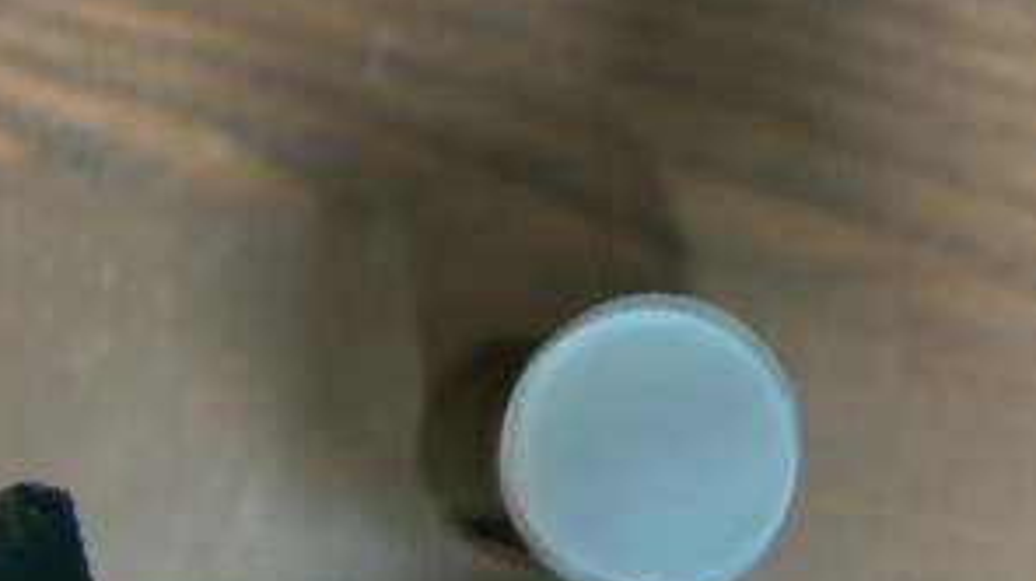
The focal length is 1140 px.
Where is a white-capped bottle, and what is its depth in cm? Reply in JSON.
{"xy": [649, 446], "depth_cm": 11.7}
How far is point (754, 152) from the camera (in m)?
0.25
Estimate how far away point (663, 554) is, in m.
0.12
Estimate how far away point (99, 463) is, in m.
0.21
